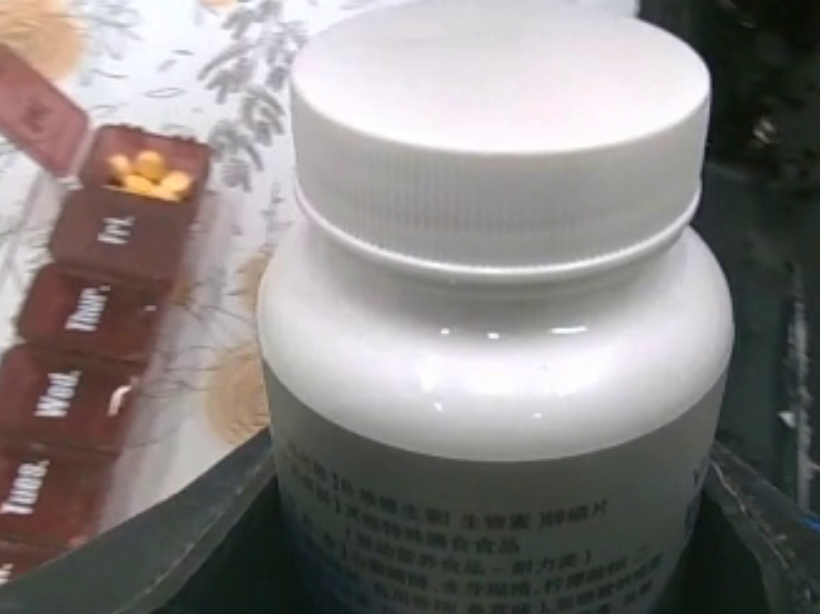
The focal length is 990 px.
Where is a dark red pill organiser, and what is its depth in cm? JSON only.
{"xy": [31, 489], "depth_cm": 26.6}
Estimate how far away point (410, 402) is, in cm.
8.5
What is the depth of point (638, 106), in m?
0.083
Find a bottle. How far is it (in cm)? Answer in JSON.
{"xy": [495, 307], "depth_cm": 8.3}
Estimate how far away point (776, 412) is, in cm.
35.9
